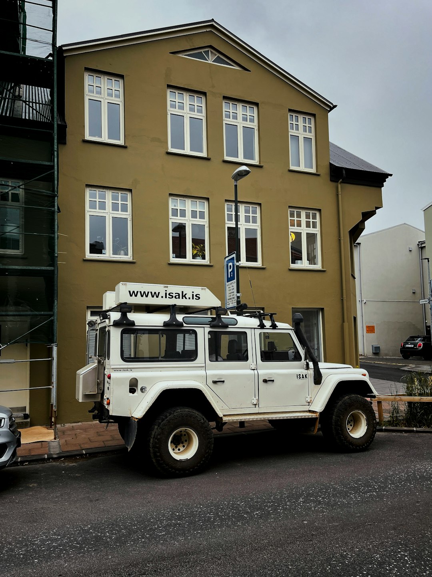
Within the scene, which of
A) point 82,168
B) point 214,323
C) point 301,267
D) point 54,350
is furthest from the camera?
point 301,267

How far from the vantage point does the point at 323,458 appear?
7.93 metres

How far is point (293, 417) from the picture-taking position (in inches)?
307

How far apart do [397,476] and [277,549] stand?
301cm

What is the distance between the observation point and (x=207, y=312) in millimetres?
8344

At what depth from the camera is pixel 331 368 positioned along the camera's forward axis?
27.7 feet

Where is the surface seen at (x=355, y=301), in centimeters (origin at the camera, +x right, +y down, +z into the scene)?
(502, 46, 1798)

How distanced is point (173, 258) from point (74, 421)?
4790 millimetres

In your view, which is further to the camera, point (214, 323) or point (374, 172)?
point (374, 172)

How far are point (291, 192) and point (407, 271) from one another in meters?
27.1

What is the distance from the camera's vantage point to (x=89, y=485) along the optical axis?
6.75 metres

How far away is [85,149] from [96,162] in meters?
0.40

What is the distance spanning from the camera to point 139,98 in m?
13.2

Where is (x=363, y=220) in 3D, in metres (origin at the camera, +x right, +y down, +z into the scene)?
(5.07, -2.34, 17.16)

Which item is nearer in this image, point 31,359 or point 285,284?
point 31,359

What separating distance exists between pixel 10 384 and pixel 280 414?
6669 millimetres

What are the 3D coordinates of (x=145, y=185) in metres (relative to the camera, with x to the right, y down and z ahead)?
(-1.86, -2.69, 13.04)

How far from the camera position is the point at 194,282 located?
13.3 m

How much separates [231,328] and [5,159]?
20.6ft

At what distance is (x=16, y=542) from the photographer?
475 cm

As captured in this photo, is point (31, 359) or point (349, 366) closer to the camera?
point (349, 366)

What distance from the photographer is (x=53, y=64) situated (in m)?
11.2

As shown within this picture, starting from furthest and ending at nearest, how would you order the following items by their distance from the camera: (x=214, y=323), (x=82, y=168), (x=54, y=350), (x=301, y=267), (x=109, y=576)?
(x=301, y=267)
(x=82, y=168)
(x=54, y=350)
(x=214, y=323)
(x=109, y=576)
